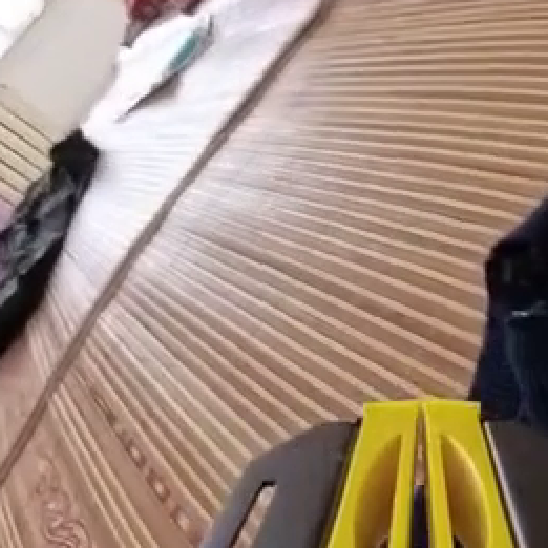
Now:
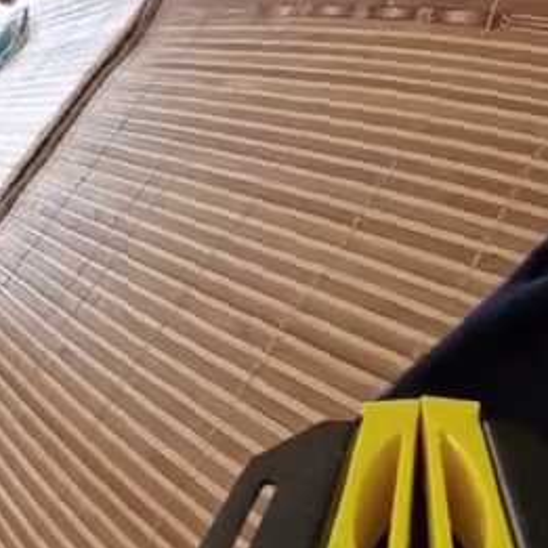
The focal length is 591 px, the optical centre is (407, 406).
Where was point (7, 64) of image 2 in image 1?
[194, 63]
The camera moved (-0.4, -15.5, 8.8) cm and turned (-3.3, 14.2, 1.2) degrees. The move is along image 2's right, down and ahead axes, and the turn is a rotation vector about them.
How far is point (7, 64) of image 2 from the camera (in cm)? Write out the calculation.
Same point in image 1: (194, 63)
Lens distortion: too large to triangulate
Depth by eye ≈ 71.3 cm
